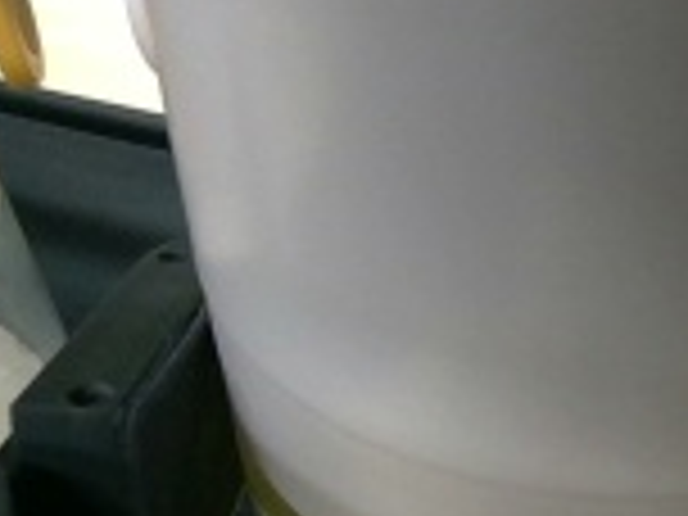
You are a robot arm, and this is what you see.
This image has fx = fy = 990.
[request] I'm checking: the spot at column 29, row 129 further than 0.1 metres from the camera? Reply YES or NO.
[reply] YES
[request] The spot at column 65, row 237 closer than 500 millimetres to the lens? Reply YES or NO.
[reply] YES
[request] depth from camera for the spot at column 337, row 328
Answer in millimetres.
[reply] Roughly 47 millimetres
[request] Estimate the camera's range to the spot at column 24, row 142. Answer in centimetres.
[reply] Roughly 27.4 centimetres
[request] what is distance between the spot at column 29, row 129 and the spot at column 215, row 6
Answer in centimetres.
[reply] Roughly 25.3 centimetres
